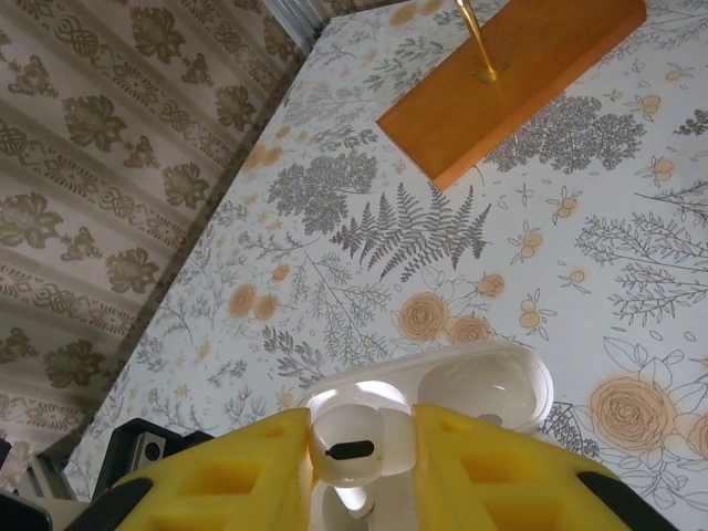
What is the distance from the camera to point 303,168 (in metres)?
0.51

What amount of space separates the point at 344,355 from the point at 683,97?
314 mm

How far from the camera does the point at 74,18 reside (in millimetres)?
490

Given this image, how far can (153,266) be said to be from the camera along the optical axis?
2.021 ft

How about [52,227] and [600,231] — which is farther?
[52,227]

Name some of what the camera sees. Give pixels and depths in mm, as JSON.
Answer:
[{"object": "tiny glossy white earbud", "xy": [352, 437], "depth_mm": 86}]

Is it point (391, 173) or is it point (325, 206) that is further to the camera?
point (325, 206)

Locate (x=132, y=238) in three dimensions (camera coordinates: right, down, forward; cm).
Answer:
(-30.8, -3.7, 58.7)

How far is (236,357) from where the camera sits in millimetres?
431

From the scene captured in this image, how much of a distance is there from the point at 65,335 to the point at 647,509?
651 mm

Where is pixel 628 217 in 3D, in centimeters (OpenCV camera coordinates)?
(18.1, -3.2, 28.6)

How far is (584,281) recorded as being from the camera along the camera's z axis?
11.15 inches

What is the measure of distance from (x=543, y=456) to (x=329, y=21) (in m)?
0.74

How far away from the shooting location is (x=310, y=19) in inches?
26.95

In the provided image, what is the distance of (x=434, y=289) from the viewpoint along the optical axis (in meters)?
0.34

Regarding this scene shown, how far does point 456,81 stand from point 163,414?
0.45 m

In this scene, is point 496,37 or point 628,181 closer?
point 628,181

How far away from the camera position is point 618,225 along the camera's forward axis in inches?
11.30
